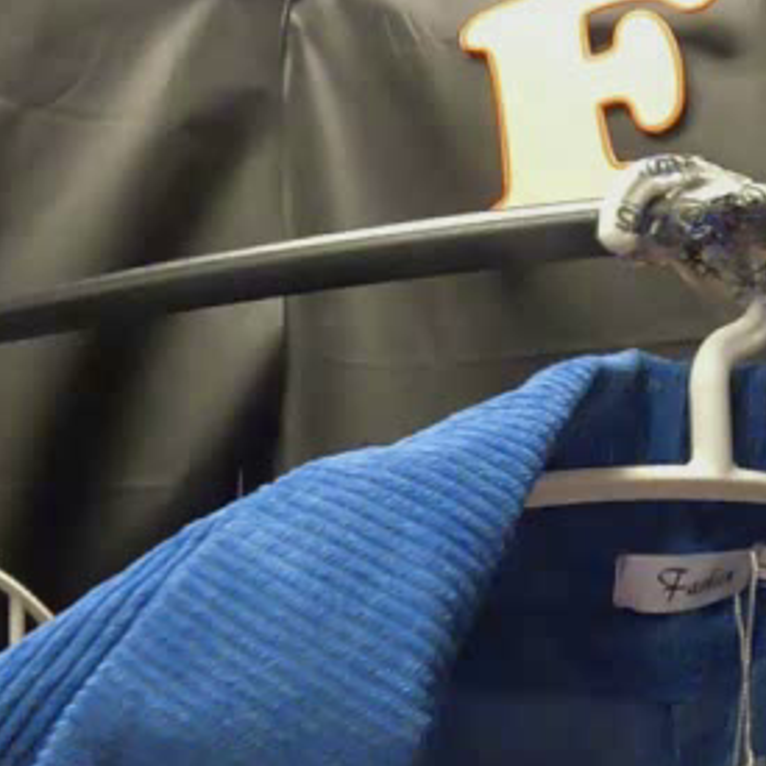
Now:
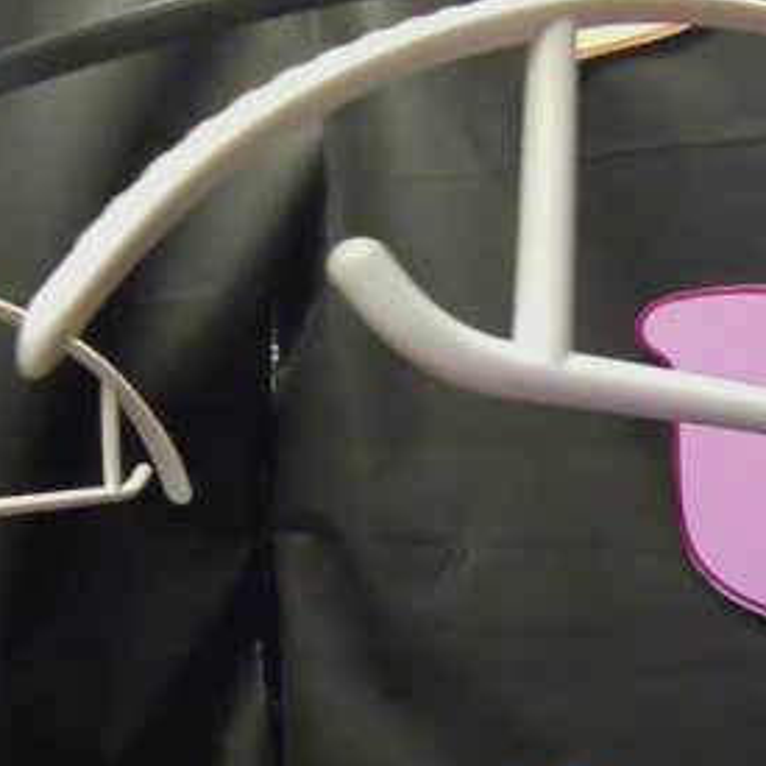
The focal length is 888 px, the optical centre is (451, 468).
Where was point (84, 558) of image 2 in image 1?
hidden
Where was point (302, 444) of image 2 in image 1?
hidden
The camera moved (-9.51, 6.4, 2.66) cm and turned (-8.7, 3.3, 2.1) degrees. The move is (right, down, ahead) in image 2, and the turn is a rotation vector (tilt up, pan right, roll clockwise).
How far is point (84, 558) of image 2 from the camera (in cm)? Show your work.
In image 1: hidden, so can't triangulate
Depth by eye ≈ 60.7 cm
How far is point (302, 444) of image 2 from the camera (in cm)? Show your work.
In image 1: hidden, so can't triangulate
Depth by eye ≈ 80.4 cm
